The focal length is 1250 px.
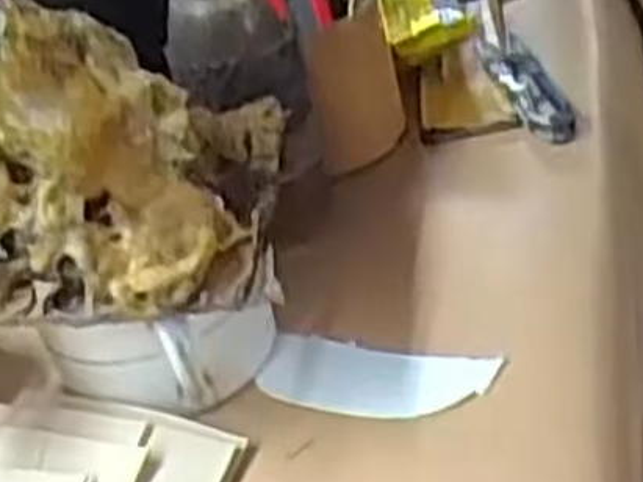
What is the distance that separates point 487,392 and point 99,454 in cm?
13.5

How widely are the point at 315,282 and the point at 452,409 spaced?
0.091 meters

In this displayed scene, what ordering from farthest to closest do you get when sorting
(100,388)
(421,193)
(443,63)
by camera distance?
(443,63) > (421,193) > (100,388)

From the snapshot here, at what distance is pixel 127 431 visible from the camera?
0.443m

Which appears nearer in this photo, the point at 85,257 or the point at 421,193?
the point at 85,257

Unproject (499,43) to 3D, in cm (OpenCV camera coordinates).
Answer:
(9.2, -10.2, 64.3)

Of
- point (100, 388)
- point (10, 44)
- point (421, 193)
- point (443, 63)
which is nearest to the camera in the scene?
point (10, 44)

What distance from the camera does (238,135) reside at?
1.590 feet

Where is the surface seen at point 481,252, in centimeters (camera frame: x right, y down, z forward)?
(6.6, 0.5, 51.9)

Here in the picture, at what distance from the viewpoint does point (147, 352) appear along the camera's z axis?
450 millimetres

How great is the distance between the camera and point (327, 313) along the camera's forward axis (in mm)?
496

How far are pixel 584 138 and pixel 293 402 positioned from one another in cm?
19.0

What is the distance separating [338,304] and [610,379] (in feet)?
0.368

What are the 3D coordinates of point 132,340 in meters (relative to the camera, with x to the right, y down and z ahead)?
(-0.066, 0.035, 0.448)

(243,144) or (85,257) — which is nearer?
(85,257)

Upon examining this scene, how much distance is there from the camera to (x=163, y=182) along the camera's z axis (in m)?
0.428

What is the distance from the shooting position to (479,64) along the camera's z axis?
62.8cm

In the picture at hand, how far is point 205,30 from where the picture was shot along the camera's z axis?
0.498 metres

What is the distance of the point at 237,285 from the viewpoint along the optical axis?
0.417 m

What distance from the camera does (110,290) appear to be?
41.8cm

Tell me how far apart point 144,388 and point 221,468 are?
44 millimetres

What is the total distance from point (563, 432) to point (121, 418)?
0.510 ft

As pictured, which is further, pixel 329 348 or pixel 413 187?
pixel 413 187
